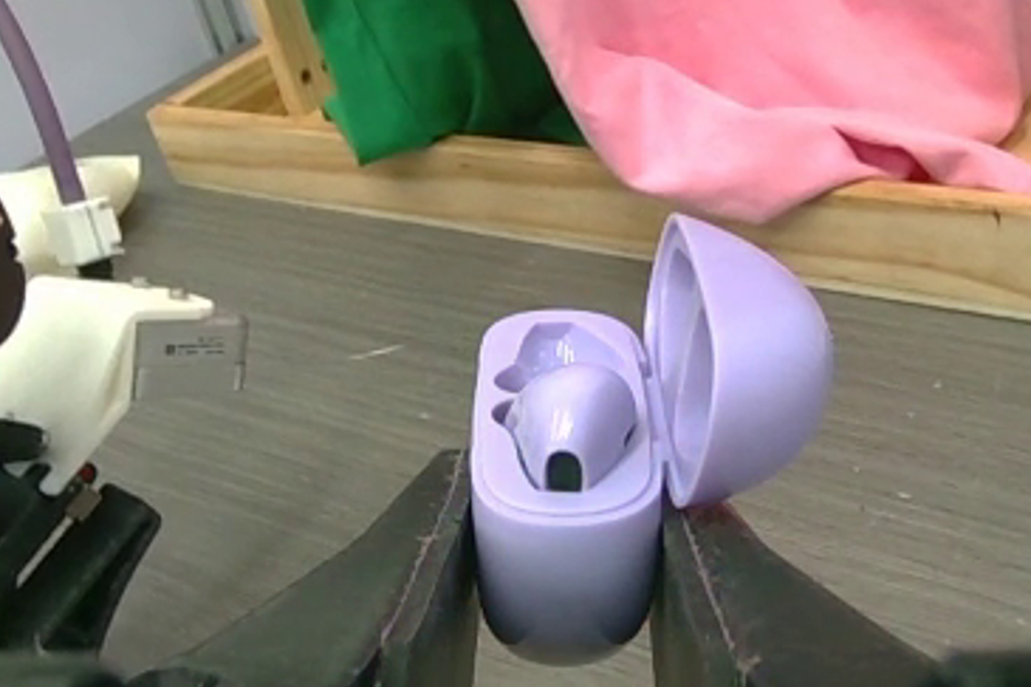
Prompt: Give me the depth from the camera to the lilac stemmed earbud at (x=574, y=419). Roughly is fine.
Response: ~11 cm

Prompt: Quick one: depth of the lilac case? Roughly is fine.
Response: ~11 cm

